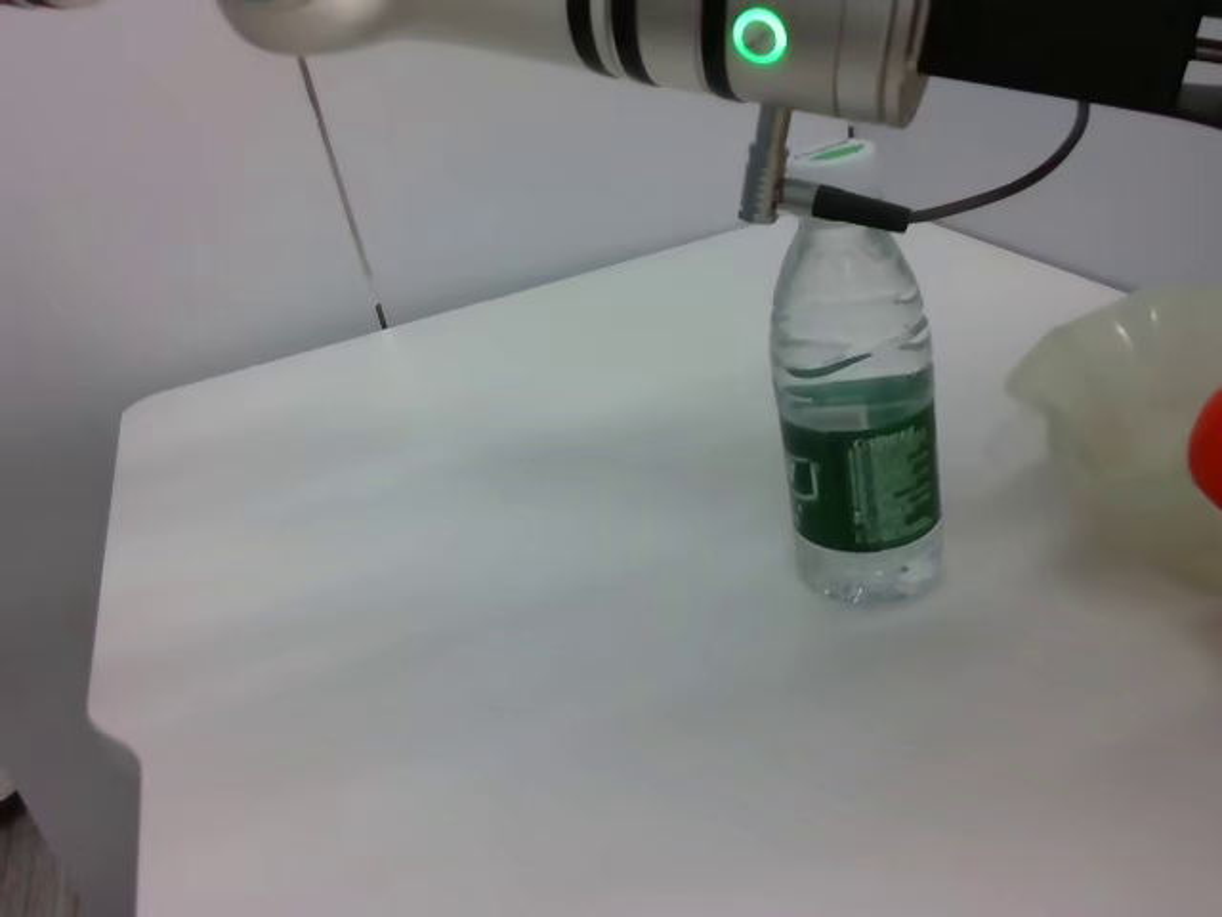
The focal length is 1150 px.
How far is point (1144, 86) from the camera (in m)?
0.314
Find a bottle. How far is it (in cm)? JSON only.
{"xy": [850, 325], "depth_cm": 41.3}
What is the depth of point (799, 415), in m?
0.436
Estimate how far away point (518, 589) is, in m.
0.522
